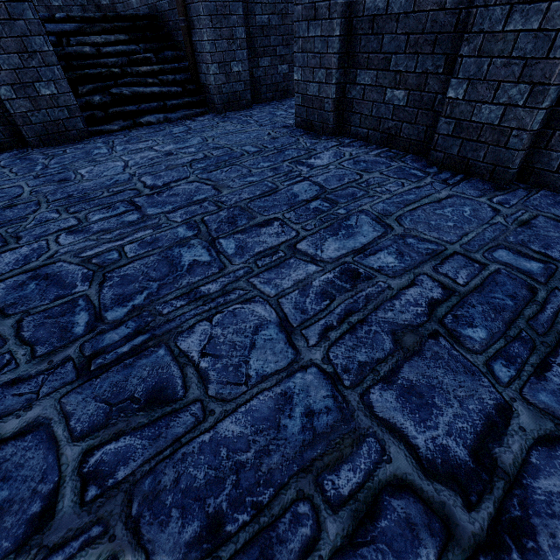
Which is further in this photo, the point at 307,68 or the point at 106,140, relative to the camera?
the point at 106,140

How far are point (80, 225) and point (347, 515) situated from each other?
3.26 m

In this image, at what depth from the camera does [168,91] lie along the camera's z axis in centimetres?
640

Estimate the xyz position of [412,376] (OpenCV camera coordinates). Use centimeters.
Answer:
(71, 51, 149)

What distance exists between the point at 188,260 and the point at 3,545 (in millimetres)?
1759

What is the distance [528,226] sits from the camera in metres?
2.52

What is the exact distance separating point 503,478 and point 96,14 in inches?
409

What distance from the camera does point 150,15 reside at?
719cm

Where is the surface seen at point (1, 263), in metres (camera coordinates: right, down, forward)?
(-2.40, -0.14, 2.42)

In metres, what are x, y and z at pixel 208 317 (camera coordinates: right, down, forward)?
(-0.47, 0.25, 1.86)

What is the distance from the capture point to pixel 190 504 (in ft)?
3.68

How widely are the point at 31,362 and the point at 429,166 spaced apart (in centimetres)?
442

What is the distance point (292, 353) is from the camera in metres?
1.63

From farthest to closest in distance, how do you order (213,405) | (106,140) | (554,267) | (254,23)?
(254,23), (106,140), (554,267), (213,405)

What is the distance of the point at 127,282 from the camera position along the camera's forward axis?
2.17m

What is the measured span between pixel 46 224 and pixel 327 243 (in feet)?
9.47

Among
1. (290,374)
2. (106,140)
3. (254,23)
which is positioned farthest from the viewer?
(254,23)

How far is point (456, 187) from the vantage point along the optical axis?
124 inches

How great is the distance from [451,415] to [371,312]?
2.27ft

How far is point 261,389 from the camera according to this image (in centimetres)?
147

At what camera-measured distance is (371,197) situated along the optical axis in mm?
3068

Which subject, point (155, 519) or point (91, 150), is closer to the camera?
point (155, 519)

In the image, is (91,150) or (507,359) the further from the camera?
(91,150)
